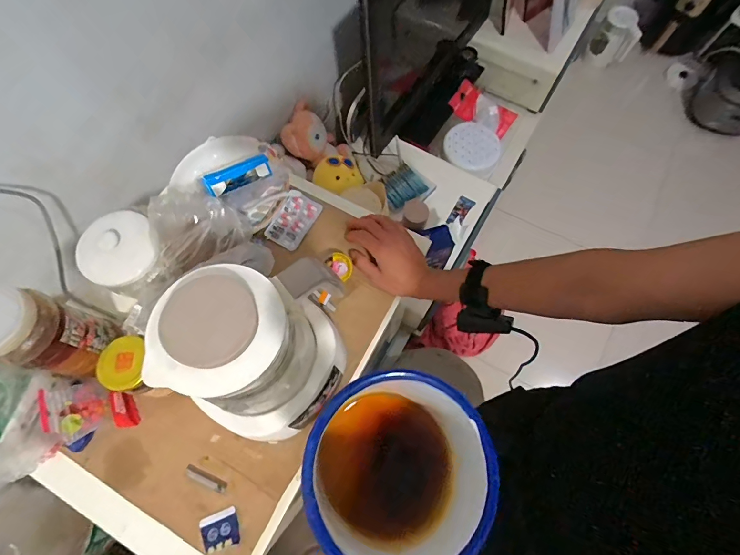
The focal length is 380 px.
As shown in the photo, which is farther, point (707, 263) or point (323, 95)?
point (323, 95)

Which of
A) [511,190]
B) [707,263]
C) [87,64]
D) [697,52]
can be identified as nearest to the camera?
[707,263]

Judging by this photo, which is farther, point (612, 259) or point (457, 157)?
point (457, 157)

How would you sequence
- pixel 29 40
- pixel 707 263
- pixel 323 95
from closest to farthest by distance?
pixel 707 263
pixel 29 40
pixel 323 95

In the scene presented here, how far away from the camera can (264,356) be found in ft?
1.045

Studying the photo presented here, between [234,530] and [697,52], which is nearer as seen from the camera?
[234,530]

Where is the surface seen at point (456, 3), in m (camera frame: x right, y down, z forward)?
(0.317, -1.009, 1.394)

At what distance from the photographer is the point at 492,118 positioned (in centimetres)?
128.0

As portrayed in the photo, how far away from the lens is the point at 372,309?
0.544 metres

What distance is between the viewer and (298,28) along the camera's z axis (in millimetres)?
1034

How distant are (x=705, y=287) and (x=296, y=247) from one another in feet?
1.559

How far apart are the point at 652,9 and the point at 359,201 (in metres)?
2.235

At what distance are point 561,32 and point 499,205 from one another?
2.313 feet

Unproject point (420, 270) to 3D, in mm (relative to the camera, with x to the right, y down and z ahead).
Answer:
(69, -9, 520)

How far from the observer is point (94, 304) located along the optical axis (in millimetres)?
542

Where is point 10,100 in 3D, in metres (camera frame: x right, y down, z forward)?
(-0.482, -0.237, 0.508)

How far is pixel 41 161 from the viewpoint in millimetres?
558

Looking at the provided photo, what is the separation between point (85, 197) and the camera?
2.065ft

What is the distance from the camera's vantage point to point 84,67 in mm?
574

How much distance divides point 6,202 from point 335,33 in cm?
84.0

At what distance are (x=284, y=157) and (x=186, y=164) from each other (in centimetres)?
49.9

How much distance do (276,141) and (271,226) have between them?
0.544m

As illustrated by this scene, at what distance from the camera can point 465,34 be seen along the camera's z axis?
1.581 m
